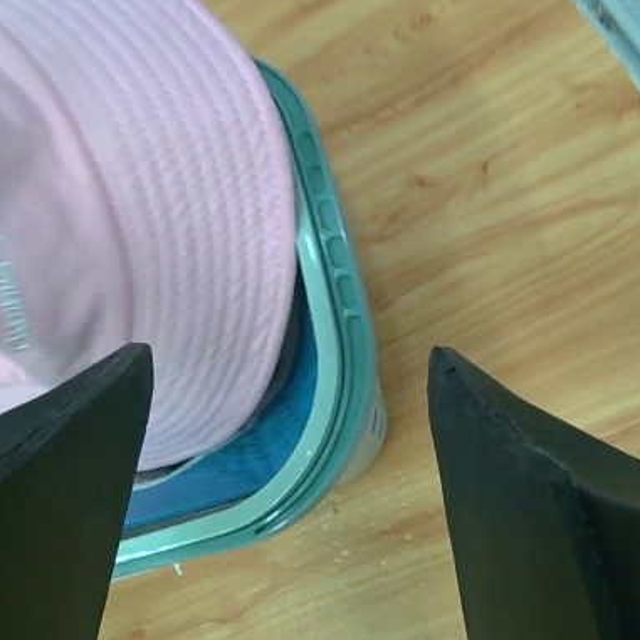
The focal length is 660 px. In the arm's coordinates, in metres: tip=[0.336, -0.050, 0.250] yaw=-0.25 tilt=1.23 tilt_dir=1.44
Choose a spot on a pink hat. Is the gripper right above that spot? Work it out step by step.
Pink hat: at (39, 173)
Where the gripper would land: (364, 408)
Error right in the image ≈ -0.085 m
Error up in the image ≈ 0.067 m
Image right, in the arm's axes = (cos(yaw), sin(yaw)) = (cos(-0.25), sin(-0.25)) = (0.969, -0.247)
Image up, in the arm's axes = (-sin(yaw), cos(yaw)) = (0.247, 0.969)
Move = error right × image right + error up × image up = -0.085 × (0.969, -0.247) + 0.067 × (0.247, 0.969) = (-0.066, 0.086) m
Target = tip + move = (0.336, -0.050) + (-0.066, 0.086) = (0.270, 0.036) m
Distance to move = √((-0.066)² + 0.086²) = 0.108 m
Lined up (within 0.02 m)? 0.108 ≥ 0.02, so no
